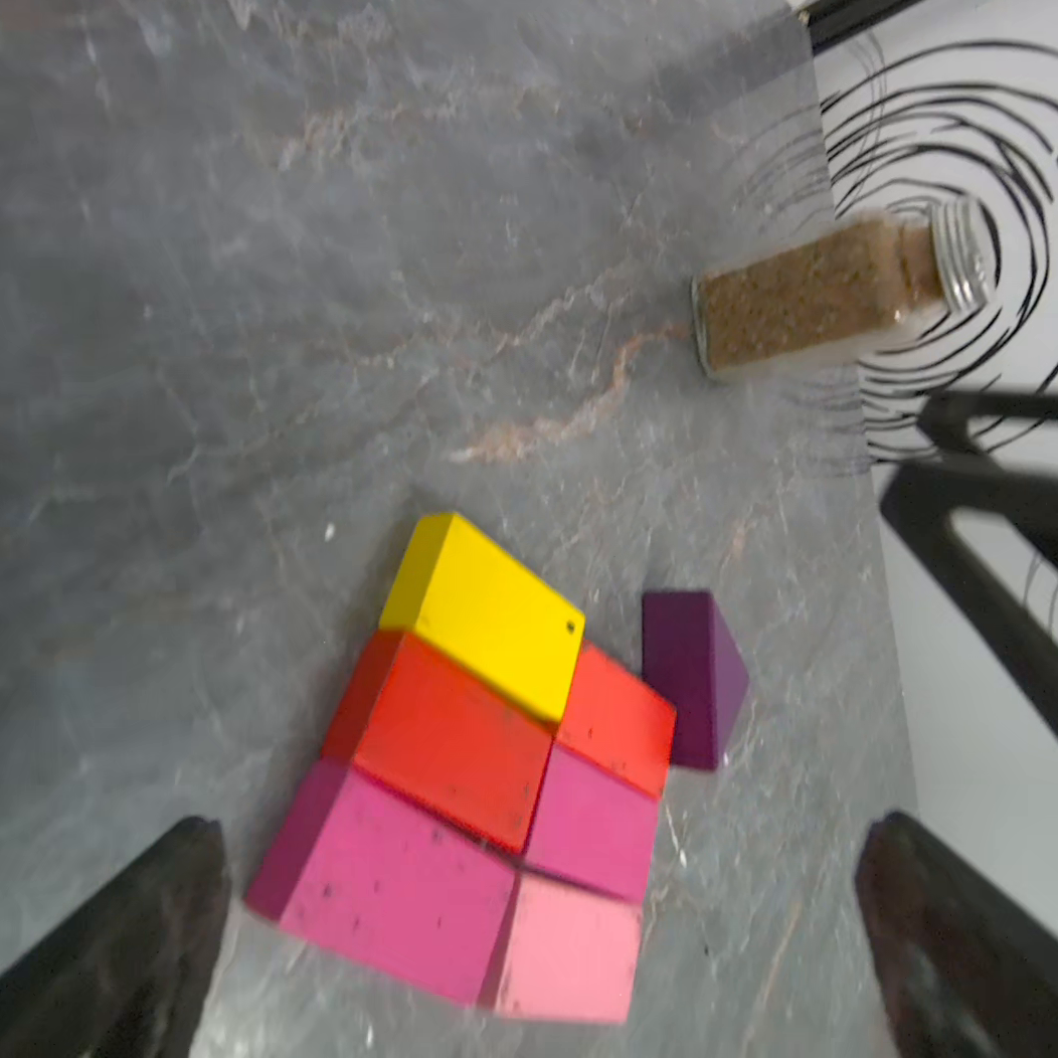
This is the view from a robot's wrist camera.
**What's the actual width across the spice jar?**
about 4.9 centimetres

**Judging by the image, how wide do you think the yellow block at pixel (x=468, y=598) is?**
about 3.1 centimetres

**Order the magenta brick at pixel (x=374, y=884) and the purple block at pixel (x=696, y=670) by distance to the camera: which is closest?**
the magenta brick

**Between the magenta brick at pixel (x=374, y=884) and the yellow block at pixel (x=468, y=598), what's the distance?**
about 6.1 centimetres

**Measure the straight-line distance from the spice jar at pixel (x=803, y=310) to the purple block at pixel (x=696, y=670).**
about 15.0 centimetres

